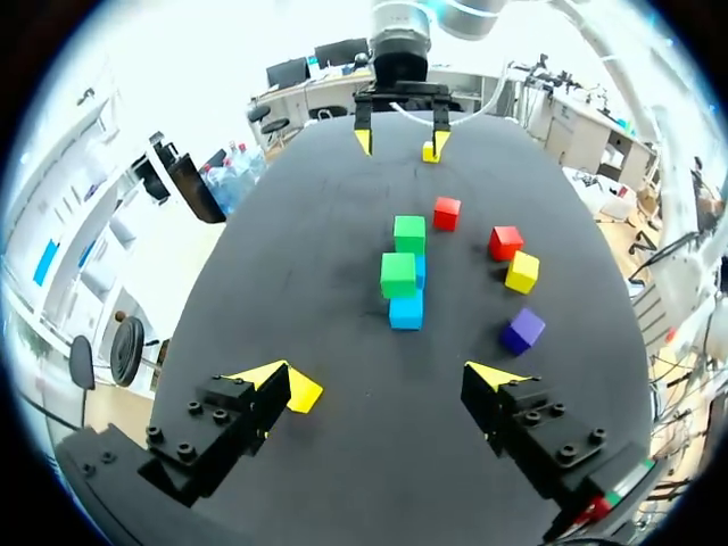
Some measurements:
Question: Do you know how wide the green cube at (x=398, y=279) is?
Answer: 3.0 cm

Question: Which is at less depth: the red cube at (x=446, y=216) or the green cube at (x=398, y=279)?
Answer: the green cube

Question: How far is the purple cube at (x=519, y=336) from me, looking through this camera?
Answer: 18.4 cm

